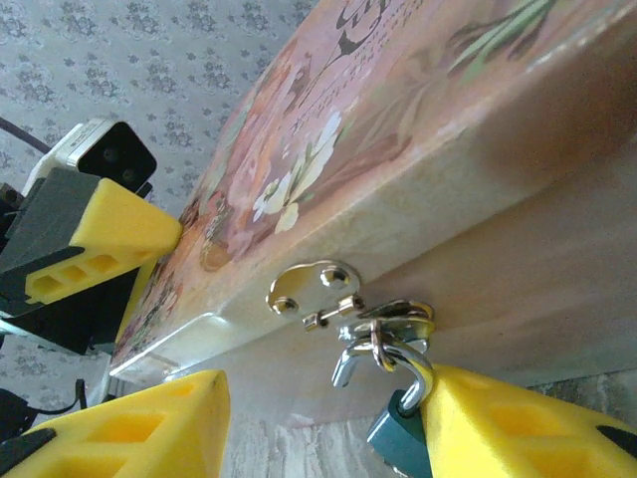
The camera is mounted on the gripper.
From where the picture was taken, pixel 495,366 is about 0.101 metres away.
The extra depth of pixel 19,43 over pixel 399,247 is 0.477 metres.
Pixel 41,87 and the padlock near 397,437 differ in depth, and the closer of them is the padlock near 397,437.
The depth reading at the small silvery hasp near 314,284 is 0.074 metres.
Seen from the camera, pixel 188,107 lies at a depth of 0.637 metres.
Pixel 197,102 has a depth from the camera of 0.640 metres.
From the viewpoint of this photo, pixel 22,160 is 0.576 metres away.
